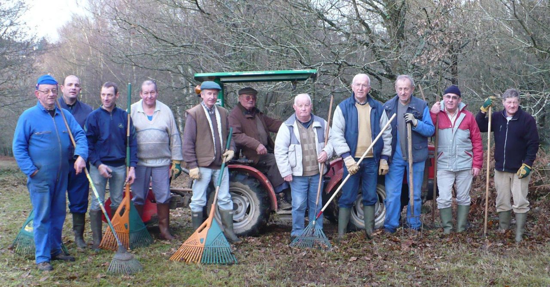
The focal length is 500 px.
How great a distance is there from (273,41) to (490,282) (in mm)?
6997

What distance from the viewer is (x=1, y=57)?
585 inches

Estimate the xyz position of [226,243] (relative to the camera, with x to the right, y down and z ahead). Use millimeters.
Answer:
(-504, 1033, 5125)

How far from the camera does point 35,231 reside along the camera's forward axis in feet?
15.9

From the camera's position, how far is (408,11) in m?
9.20

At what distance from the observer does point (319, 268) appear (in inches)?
188

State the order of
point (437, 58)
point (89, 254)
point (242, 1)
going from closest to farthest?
point (89, 254)
point (437, 58)
point (242, 1)

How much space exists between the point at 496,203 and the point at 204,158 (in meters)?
3.51

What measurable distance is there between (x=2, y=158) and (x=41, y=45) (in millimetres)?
7840

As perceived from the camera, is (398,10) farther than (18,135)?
Yes

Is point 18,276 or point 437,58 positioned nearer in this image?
point 18,276

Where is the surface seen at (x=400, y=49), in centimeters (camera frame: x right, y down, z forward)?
(234, -175, 924)

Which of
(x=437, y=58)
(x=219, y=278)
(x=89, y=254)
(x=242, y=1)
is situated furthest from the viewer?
(x=242, y=1)

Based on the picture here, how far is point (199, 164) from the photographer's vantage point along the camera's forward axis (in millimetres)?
5727

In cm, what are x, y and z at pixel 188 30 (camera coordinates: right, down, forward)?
(-209, -274, 1205)

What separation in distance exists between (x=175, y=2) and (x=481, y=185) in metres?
7.88

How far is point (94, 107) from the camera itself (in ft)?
74.2

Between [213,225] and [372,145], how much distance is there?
196 cm

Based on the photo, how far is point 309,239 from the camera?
18.1ft

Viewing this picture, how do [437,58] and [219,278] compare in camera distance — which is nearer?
[219,278]

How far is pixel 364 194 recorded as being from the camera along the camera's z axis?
5.89 metres

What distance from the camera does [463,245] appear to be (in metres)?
5.36

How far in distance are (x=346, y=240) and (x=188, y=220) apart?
2.75 meters
